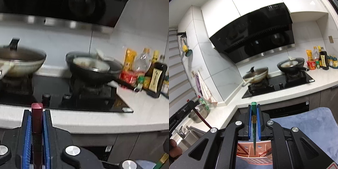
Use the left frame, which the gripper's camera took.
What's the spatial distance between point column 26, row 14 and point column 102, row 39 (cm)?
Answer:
53.6 centimeters
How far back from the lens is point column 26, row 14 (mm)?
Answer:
967 millimeters
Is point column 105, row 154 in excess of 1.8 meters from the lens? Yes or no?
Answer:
no
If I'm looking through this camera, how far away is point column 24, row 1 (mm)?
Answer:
896 millimeters
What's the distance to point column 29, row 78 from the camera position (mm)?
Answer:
961 millimeters
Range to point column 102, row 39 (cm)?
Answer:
122.5 centimeters
